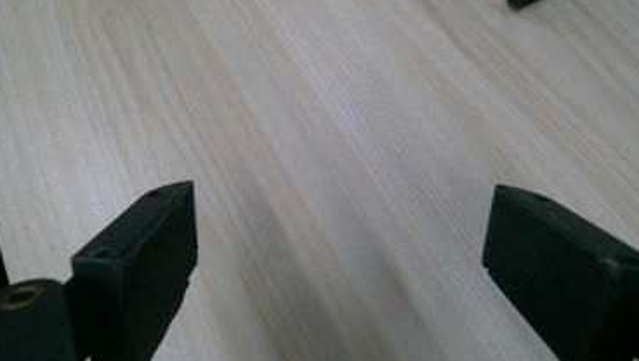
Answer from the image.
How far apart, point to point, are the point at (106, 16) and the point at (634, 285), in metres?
0.209 metres

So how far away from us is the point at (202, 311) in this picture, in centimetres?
13.2 centimetres

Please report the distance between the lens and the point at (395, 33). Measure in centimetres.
17.5 centimetres

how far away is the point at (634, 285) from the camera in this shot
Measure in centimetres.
6.3 centimetres

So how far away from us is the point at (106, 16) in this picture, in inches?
6.8 inches

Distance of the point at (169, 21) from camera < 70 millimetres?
No

